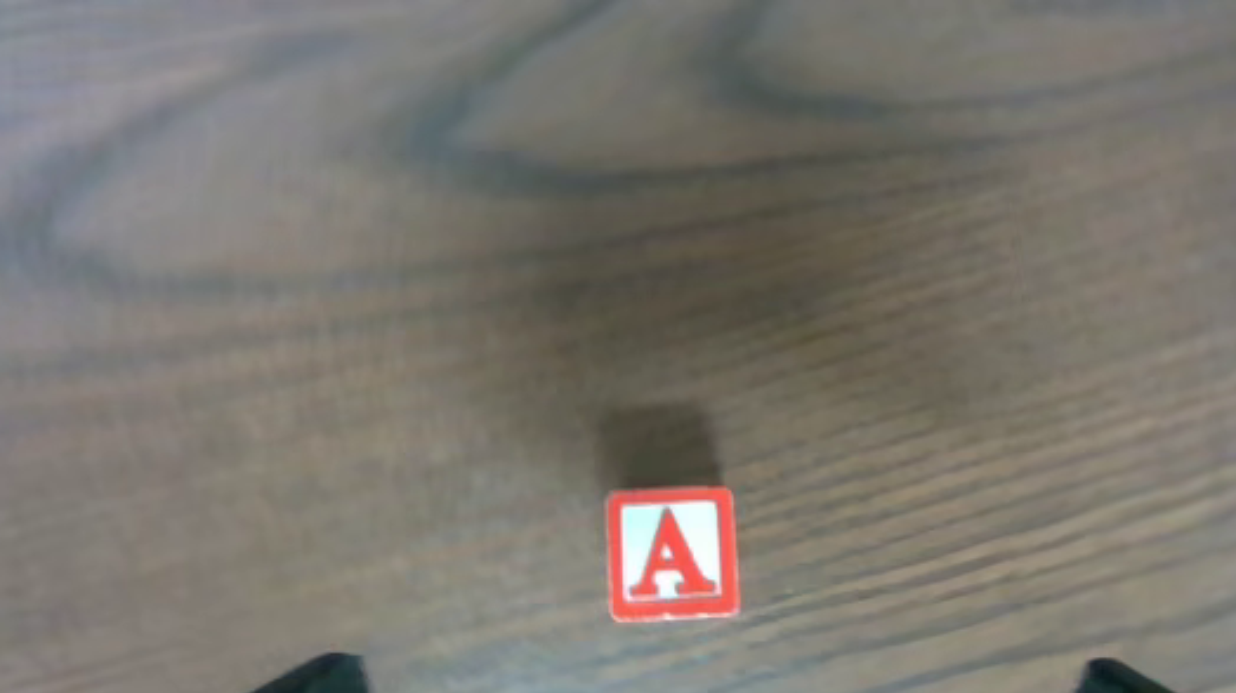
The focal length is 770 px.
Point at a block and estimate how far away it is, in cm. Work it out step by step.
Position in the image: (673, 545)
Endpoints: (670, 488), (675, 617)
Size in pixels = sqrt((675 - 670)^2 + (617 - 488)^2) = 129 px
Physical size ≈ 3.0 cm
Distance = focal length * physical size / size in pixels = 770 * 3.0 / 129 = 17.9 cm
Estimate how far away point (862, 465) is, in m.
0.21
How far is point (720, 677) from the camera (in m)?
0.21
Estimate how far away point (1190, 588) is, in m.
0.21
